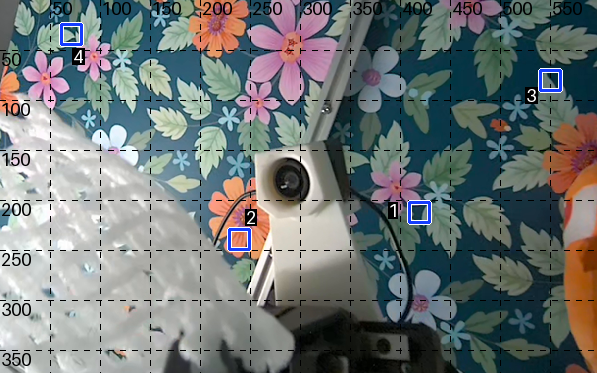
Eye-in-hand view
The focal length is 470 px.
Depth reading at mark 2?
~0.761m.
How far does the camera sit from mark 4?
~0.701m.
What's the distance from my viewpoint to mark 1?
~0.730m.
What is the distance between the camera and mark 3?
~0.670m.
